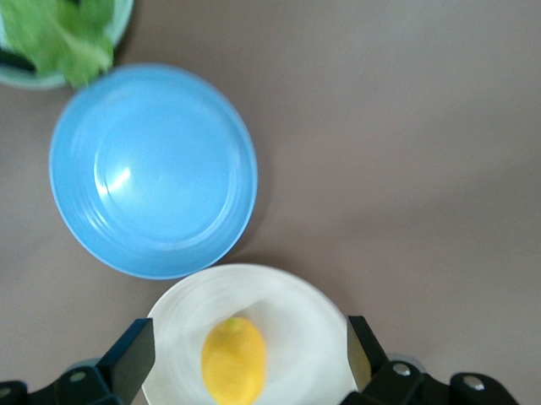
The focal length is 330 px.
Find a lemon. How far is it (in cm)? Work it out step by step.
Location: (233, 356)
Endpoints: (201, 361), (265, 361)
Span in pixels = 265 - 201 = 64 px
Real span ~ 5.8 cm
Distance from the camera = focal length * real span / span in pixels = 330 * 5.8 / 64 = 29.9 cm
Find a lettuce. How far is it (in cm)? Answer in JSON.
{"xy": [59, 34], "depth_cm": 27.5}
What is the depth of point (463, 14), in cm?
27.9
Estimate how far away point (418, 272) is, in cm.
32.3
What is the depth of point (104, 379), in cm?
10.9
